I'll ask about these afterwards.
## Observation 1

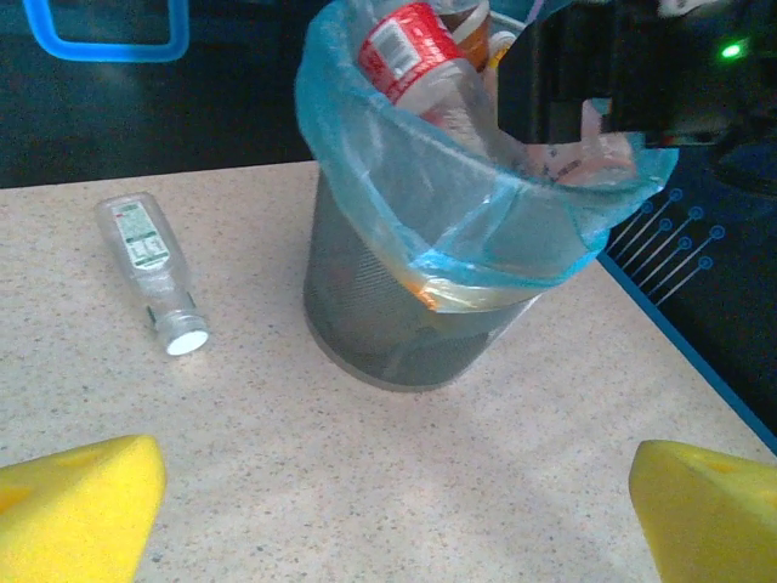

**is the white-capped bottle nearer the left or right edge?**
Left

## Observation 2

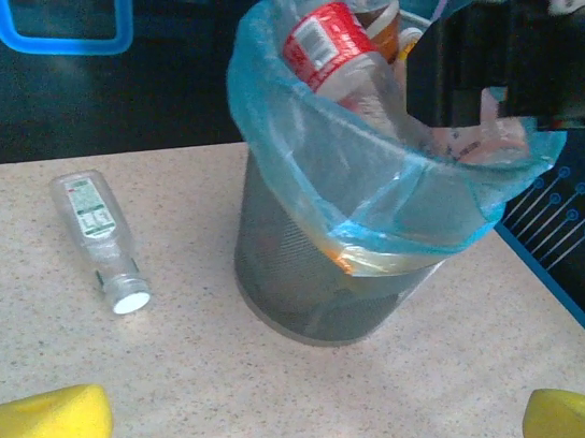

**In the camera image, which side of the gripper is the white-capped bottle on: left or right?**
Left

